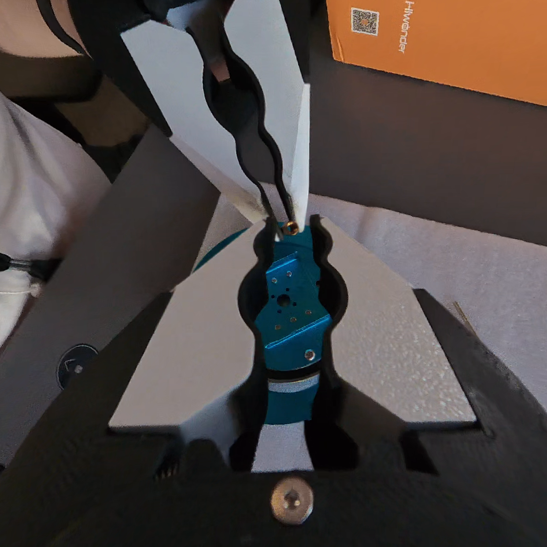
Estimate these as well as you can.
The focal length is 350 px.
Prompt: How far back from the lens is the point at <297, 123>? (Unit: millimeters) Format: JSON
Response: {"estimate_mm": 148}

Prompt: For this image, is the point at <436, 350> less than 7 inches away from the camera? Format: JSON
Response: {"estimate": true}

